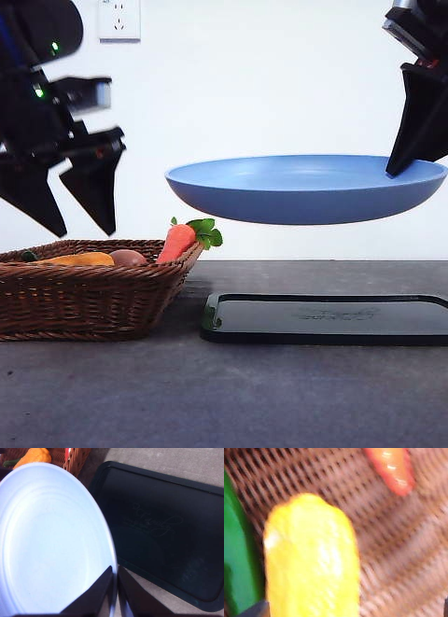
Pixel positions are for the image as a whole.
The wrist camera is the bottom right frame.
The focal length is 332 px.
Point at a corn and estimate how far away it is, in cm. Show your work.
Location: (313, 592)
Opposite edges: (266, 597), (358, 597)
Size in pixels = 358 - 266 = 92 px
True size ~ 4.7 cm
Depth = focal length * true size / size in pixels = 332 * 4.7 / 92 = 17.0 cm
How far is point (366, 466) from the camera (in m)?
0.23
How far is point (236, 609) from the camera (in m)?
0.18
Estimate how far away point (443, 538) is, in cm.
22.0
